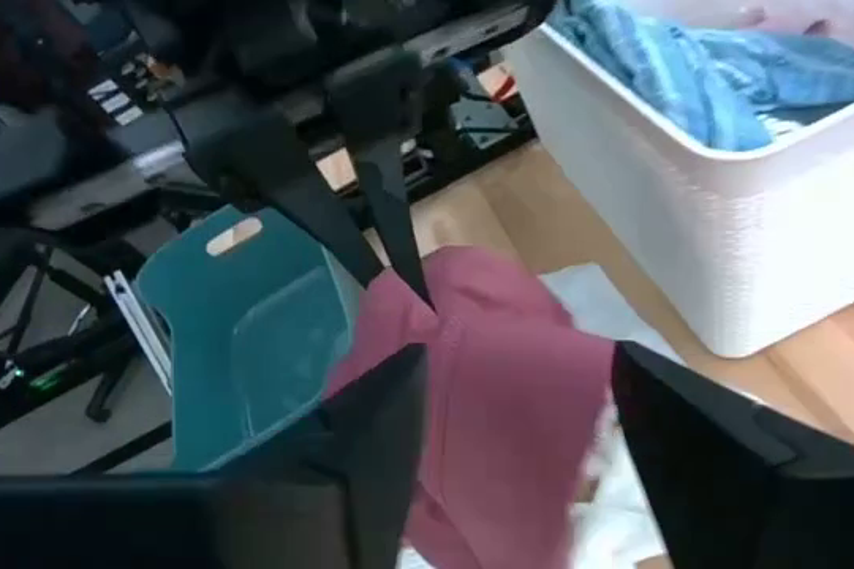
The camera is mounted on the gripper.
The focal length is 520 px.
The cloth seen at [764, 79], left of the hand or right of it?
Right
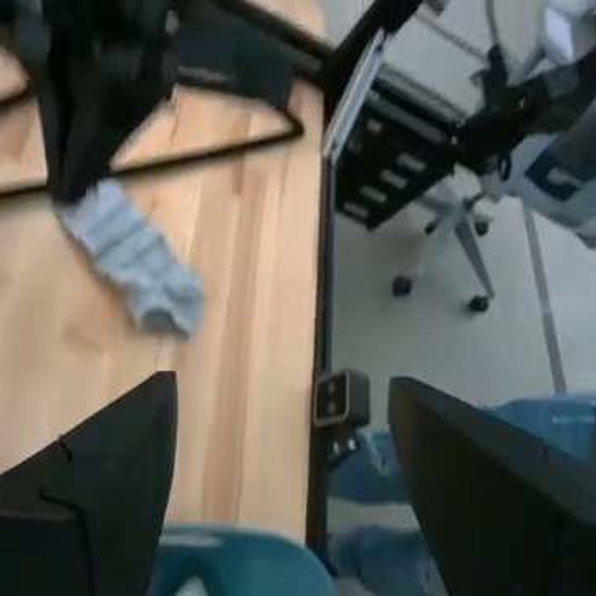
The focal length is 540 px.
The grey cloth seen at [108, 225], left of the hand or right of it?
Left
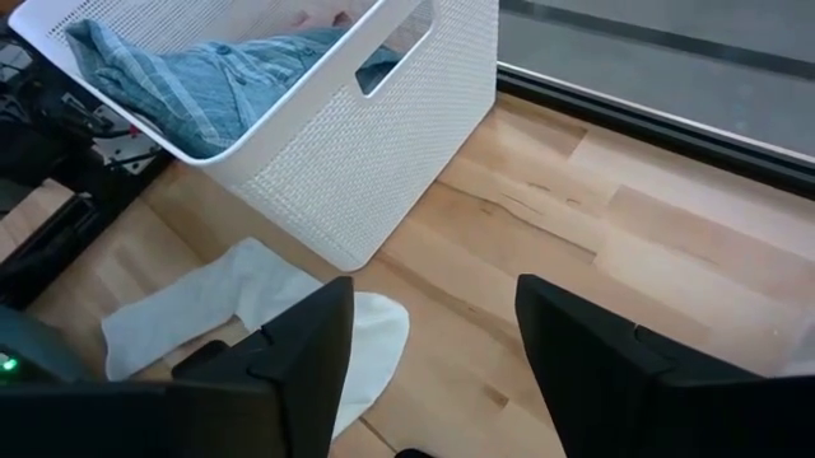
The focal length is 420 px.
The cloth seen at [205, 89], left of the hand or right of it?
Left
